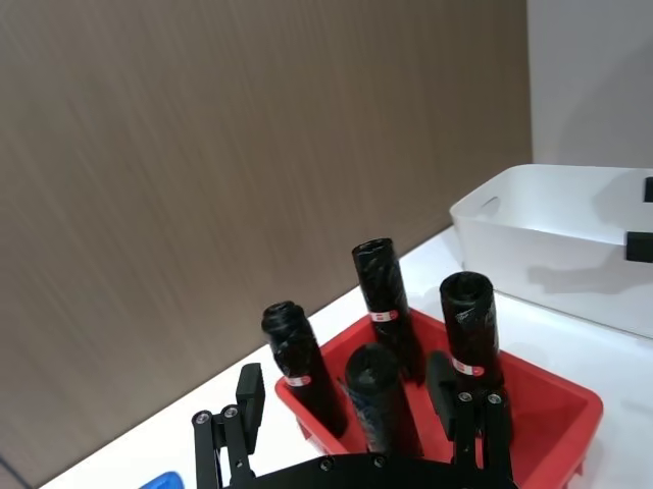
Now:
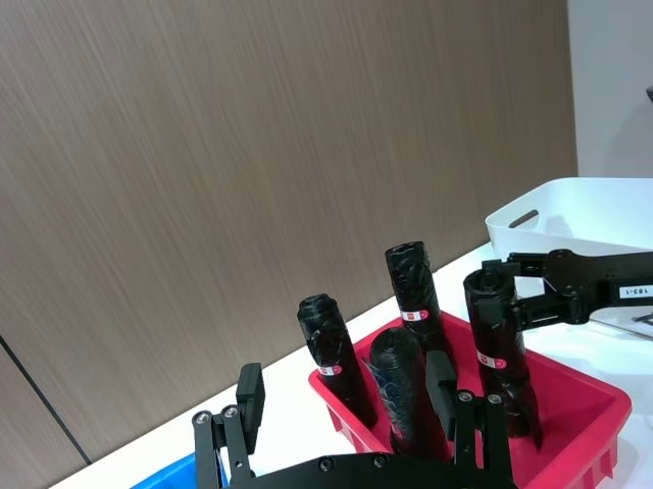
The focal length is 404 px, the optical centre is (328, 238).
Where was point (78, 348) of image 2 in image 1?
[7, 369]
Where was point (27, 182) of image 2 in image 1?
out of view
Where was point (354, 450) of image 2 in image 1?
hidden
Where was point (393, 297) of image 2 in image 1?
[358, 292]
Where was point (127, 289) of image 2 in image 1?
[64, 298]
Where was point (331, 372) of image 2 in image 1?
[299, 383]
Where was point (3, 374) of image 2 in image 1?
out of view
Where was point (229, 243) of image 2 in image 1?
[180, 242]
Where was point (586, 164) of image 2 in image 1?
[542, 150]
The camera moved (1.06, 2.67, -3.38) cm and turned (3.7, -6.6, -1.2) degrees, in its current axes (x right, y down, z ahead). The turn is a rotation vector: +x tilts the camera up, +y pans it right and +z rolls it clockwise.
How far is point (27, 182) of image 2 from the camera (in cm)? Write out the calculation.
Same point in image 1: out of view, so can't triangulate
Depth ≈ 43.6 cm
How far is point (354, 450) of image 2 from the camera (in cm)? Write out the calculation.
Same point in image 1: hidden, so can't triangulate
Depth ≈ 42.9 cm
